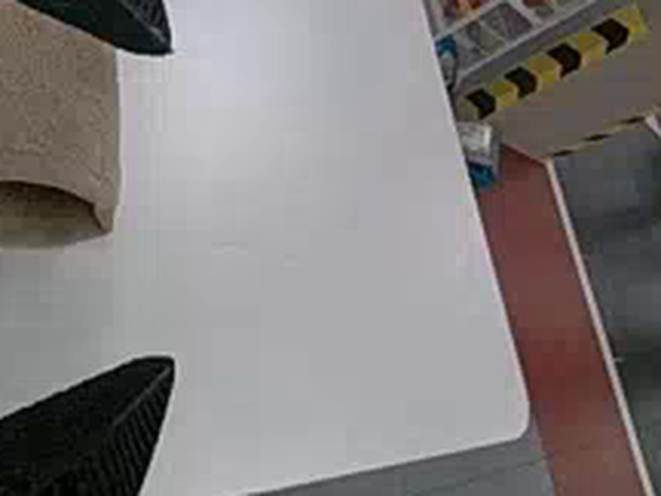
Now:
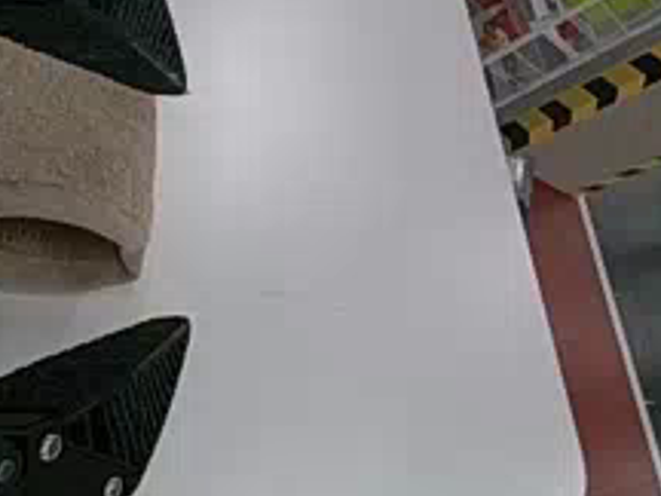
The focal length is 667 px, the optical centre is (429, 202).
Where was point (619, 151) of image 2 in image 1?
[585, 116]
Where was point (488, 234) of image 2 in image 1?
[435, 192]
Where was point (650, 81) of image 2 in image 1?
[612, 46]
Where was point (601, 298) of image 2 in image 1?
[570, 261]
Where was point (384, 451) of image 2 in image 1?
[334, 382]
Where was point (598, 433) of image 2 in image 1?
[567, 389]
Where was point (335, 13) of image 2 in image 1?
out of view
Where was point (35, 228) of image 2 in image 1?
[12, 185]
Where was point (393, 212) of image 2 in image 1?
[342, 172]
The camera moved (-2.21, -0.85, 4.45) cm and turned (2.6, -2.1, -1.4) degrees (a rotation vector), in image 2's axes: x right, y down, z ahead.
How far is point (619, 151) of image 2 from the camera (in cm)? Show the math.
Match in image 1: (585, 116)
Lens distortion: small
Corrected for the turn = (585, 116) rotated by (-2.6, 2.1, 1.4) degrees = (612, 150)
Disparity in x = 612 - 619 = -7 px, too small to triangulate
Estimated depth ≈ 294.7 cm
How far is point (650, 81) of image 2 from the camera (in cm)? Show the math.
Match in image 1: (612, 46)
Lens distortion: small
Corrected for the turn = (612, 46) rotated by (-2.6, 2.1, 1.4) degrees = (640, 81)
Disparity in x = 640 - 650 = -10 px
Pixels from centre = 640 - 429 = 211 px
Depth = (focal length * move right - pixels from centre * move ahead) / disparity = (667 * (-2.21) - 211 * 4.45) / (-10) = (-1474.07 - 938.95) / (-10) = -2413.02 / (-10) = 241.3 cm
